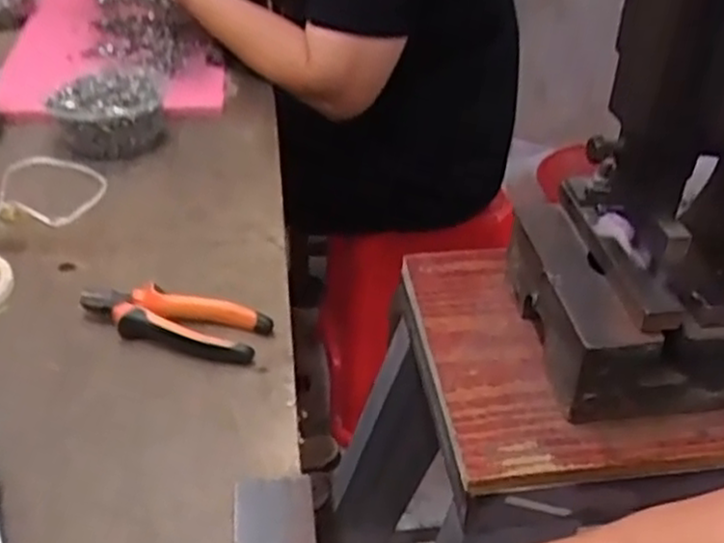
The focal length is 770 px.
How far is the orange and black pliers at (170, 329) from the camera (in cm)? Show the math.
Edges: (88, 290), (267, 334)
True span across the view ≈ 14.8 cm
Span in pixels = √((267 − 88)² + (334 − 290)²) = 184 px
Depth = focal length × true span ÷ span in pixels = 770 × 14.8 ÷ 184 = 61.9 cm
